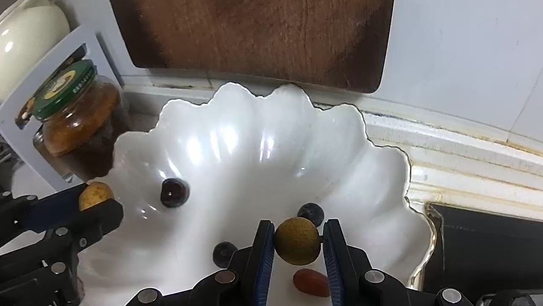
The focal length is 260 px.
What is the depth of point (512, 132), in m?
0.20
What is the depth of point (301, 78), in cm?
20.0
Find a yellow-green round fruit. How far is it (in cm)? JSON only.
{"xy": [295, 241], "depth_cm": 11.0}
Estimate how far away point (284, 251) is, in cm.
11.2
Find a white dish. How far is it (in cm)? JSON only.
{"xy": [251, 157], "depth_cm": 25.7}
